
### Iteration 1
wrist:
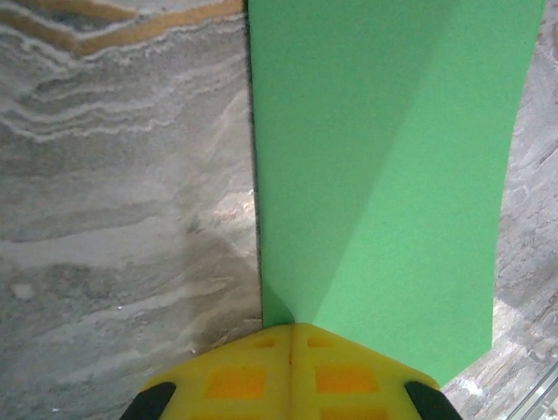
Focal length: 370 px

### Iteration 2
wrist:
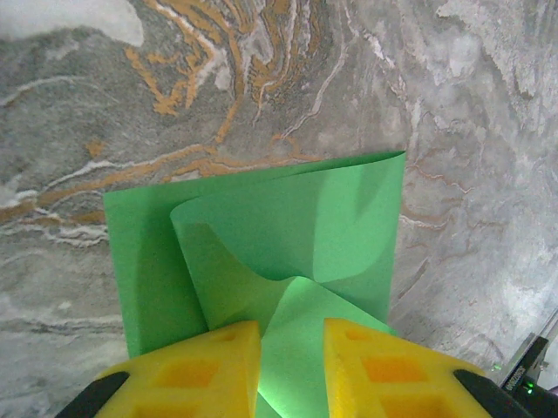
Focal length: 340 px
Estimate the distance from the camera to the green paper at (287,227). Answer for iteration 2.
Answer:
3.5 in
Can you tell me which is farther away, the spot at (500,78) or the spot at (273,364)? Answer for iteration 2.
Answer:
the spot at (500,78)
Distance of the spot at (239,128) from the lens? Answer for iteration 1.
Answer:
2.6 in
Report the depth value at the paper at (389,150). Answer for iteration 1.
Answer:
3.4 in
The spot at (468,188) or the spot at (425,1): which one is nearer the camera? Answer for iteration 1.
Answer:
the spot at (425,1)
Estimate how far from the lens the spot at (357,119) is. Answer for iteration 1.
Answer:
3.1 in
